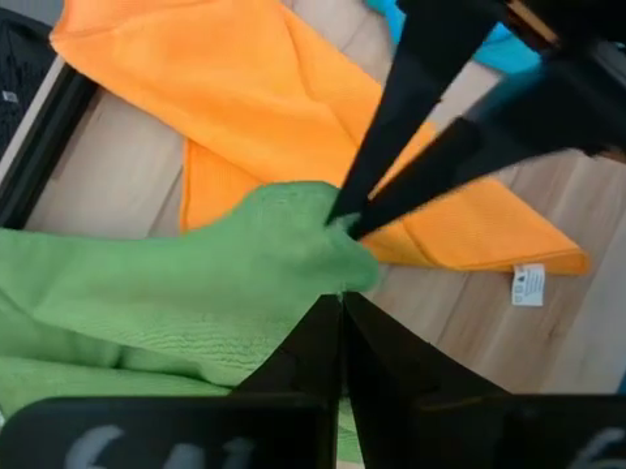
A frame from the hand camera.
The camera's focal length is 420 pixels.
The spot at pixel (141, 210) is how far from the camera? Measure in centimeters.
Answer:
32.1 cm.
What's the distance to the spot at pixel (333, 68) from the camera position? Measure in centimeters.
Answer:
31.5 cm.
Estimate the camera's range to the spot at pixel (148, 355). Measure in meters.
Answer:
0.297 m.
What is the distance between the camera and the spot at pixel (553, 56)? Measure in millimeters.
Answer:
96 mm.
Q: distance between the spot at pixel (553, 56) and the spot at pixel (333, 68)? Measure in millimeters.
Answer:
238 mm.
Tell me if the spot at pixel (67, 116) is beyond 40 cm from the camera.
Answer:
No.
